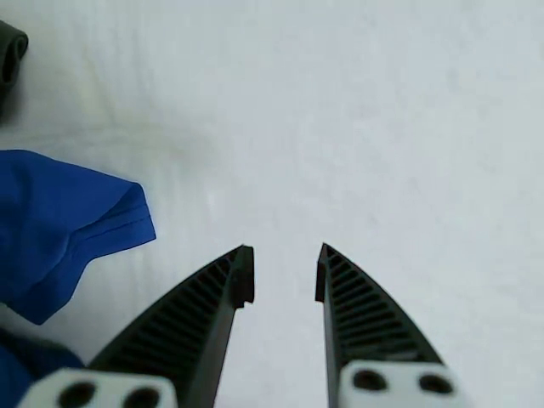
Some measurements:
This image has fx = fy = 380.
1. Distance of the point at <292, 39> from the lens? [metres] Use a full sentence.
In camera coordinates, the point at <292, 39> has a depth of 0.173 metres.
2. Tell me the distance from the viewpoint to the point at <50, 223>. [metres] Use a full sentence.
Seen from the camera, the point at <50, 223> lies at a depth of 0.162 metres.
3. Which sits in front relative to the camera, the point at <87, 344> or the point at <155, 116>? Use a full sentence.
Of the point at <87, 344> and the point at <155, 116>, the one in front from the camera's view is the point at <155, 116>.
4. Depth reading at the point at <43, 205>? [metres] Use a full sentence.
The camera sees the point at <43, 205> at a depth of 0.162 metres.
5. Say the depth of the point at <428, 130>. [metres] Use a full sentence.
Looking through the camera, the point at <428, 130> is about 0.180 metres away.
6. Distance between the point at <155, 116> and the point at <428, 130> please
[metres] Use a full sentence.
The real-world distance between the point at <155, 116> and the point at <428, 130> is approximately 0.129 metres.
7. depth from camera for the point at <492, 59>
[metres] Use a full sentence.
The point at <492, 59> lies at roughly 0.173 metres from the camera.
